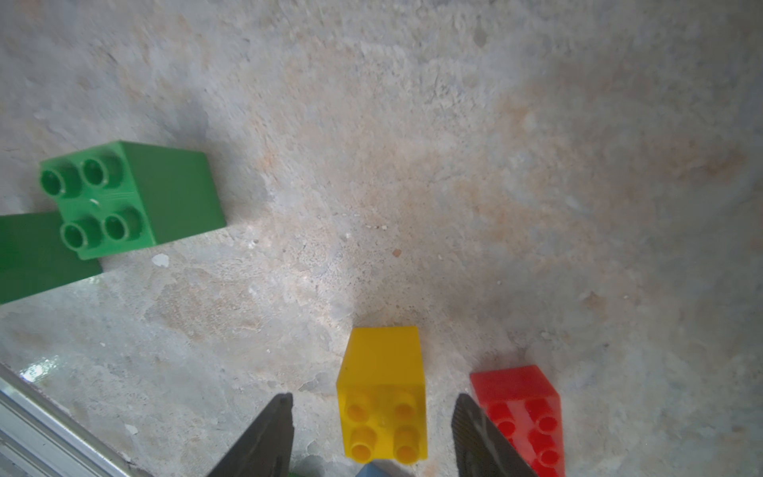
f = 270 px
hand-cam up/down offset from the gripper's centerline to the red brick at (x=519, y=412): Down 2 centimeters
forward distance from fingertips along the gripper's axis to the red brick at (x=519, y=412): 1 centimeter
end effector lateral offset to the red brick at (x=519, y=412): Right 6 centimeters
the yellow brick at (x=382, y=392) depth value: 9 centimeters
